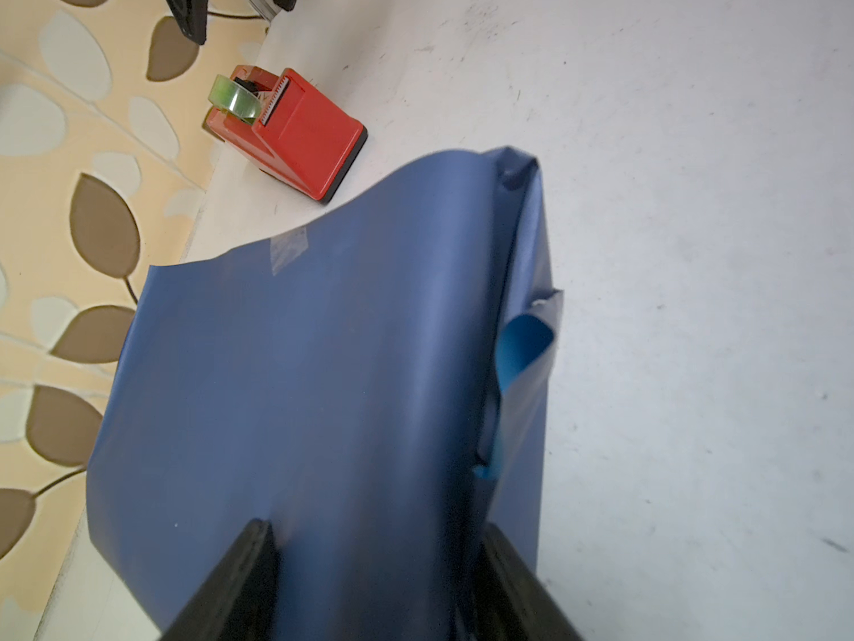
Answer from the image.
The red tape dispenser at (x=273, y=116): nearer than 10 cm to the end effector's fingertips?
no

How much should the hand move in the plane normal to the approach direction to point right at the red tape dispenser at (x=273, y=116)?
left by 6.4 cm / up by 9.4 cm

